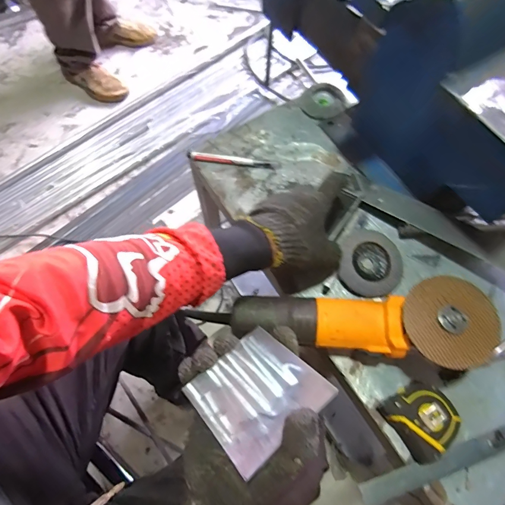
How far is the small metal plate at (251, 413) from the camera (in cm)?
33.2
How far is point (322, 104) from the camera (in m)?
0.610
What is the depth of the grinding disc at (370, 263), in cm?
50.4
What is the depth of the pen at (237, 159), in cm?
57.5
